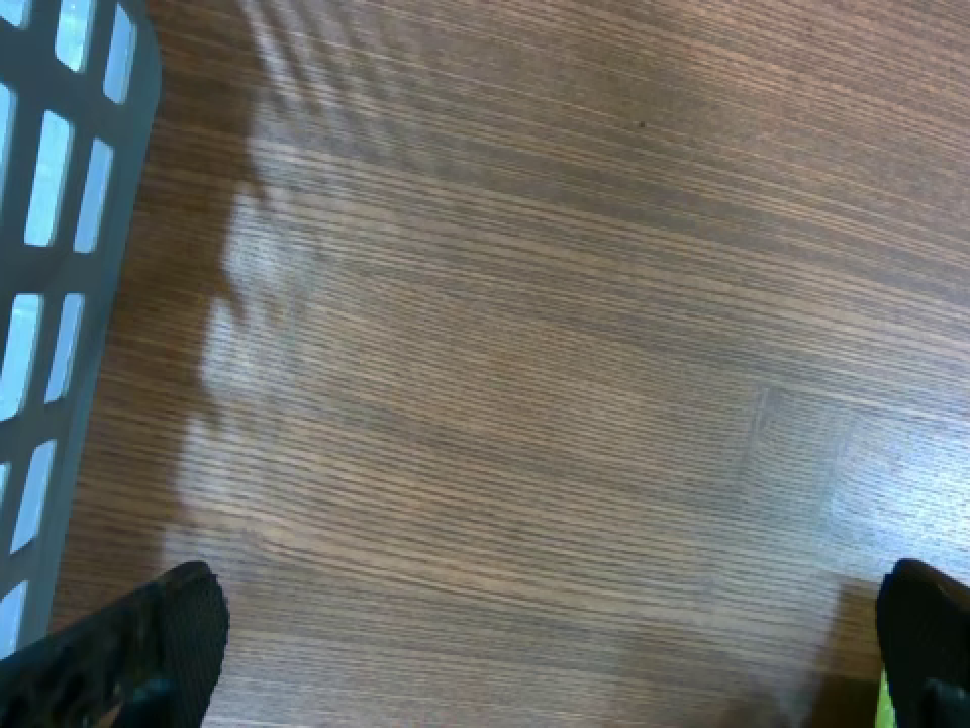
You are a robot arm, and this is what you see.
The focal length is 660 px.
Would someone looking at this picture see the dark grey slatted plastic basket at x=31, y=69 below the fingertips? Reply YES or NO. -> NO
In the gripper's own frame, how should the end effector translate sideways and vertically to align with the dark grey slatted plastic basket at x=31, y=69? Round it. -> left by 4 inches and up by 3 inches
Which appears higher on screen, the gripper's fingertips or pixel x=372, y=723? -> the gripper's fingertips
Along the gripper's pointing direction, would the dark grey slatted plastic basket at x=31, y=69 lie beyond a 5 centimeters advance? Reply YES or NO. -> YES
